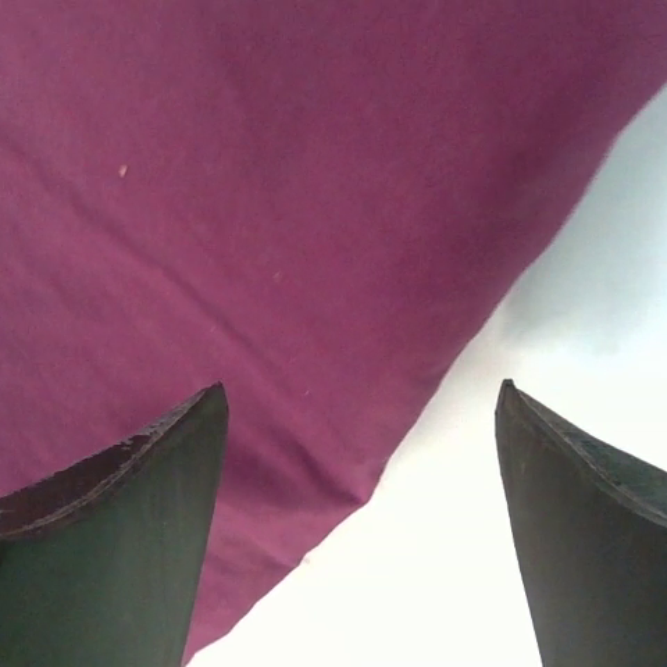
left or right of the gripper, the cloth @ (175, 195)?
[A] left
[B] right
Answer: [A] left
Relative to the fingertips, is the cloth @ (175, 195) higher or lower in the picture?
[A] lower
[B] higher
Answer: [B] higher
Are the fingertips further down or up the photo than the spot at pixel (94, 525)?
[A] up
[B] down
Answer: [A] up
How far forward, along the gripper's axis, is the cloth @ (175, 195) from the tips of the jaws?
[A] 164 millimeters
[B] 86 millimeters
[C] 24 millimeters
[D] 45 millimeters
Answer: [B] 86 millimeters
